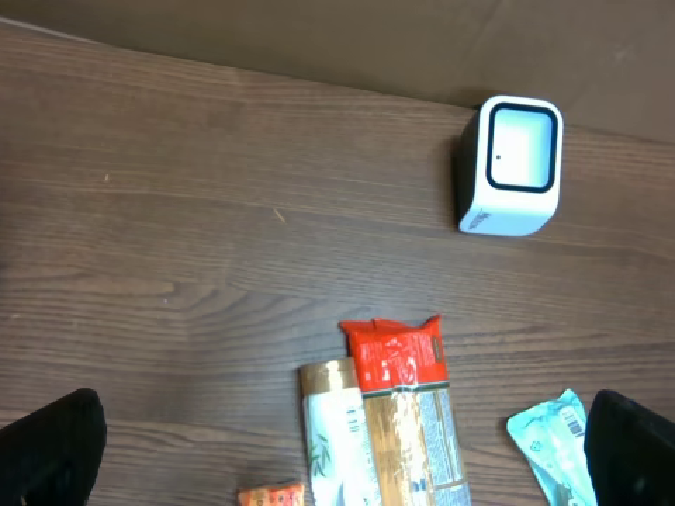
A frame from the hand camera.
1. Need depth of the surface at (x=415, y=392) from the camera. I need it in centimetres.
39.7 centimetres
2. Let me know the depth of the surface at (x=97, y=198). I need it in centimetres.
44.5 centimetres
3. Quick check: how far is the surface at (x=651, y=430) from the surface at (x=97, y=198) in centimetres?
47.6 centimetres
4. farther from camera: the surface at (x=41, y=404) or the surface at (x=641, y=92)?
the surface at (x=641, y=92)
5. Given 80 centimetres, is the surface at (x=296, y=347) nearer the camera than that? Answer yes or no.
yes
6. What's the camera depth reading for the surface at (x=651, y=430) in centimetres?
7.2 centimetres
